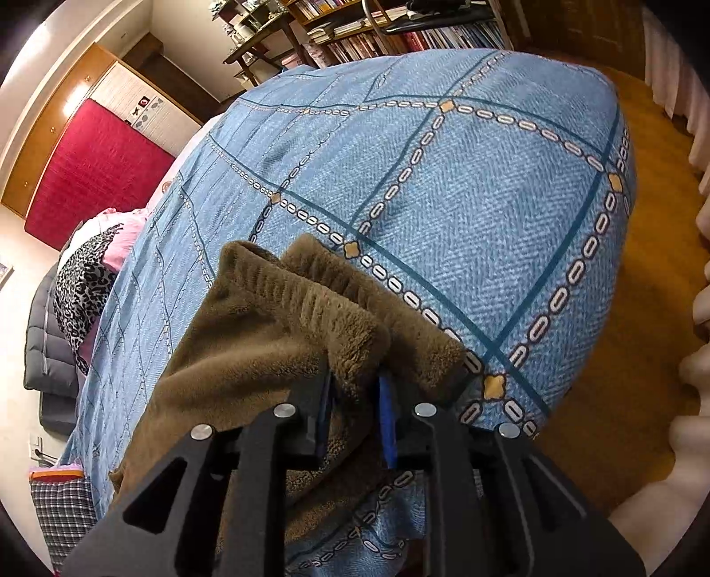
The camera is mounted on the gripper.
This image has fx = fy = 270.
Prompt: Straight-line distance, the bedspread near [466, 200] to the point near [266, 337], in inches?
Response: About 5.4 inches.

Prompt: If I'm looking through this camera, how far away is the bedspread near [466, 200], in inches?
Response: About 5.5 inches.

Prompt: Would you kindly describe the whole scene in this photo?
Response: A dark two-jawed gripper is reaching toward a folded brown fuzzy cloth on a bed with a blue patterned cover. The view is tilted, with pink and leopard-print fabric farther along the bed and a red panel beyond it. Shelves of books stand in the background, and a pale curtain hangs over a brown floor on the right.

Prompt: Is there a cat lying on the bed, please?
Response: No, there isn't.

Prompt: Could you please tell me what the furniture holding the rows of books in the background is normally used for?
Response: Storing and displaying books

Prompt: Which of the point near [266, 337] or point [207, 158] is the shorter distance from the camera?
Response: The point near [266, 337].

